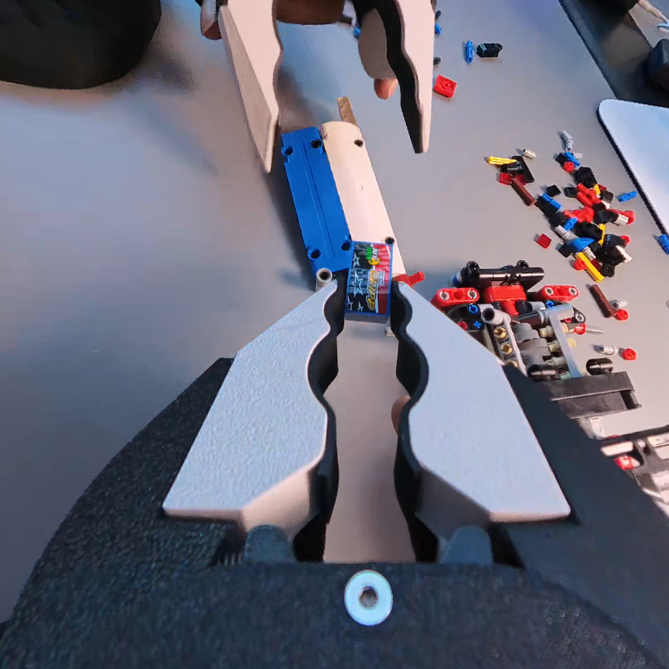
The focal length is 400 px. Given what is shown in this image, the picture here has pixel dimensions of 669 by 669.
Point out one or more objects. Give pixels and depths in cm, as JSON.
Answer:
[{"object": "white-and-blue panel", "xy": [332, 199], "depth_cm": 20.9}, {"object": "loose bricks", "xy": [578, 217], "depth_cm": 26.6}, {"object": "truck model", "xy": [522, 324], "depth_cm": 18.2}]

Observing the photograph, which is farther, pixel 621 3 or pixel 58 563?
pixel 621 3

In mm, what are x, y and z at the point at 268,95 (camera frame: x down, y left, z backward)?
(-105, 28, -174)

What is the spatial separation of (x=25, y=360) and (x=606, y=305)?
1.001ft

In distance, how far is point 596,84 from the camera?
0.352 metres

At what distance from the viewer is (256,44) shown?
16.7cm

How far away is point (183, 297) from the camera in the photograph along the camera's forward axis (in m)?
0.190

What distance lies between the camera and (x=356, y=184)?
0.691ft

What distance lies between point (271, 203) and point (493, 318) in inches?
5.25

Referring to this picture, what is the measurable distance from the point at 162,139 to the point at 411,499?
0.228 m

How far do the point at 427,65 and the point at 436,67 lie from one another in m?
0.141

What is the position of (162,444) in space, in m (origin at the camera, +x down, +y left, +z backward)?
(0.020, 0.031, -0.078)

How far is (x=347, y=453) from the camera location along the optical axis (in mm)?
177

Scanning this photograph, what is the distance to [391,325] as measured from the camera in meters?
0.129

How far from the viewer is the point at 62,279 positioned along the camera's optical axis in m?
0.183

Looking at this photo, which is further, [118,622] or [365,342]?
[365,342]

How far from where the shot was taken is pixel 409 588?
0.051 meters
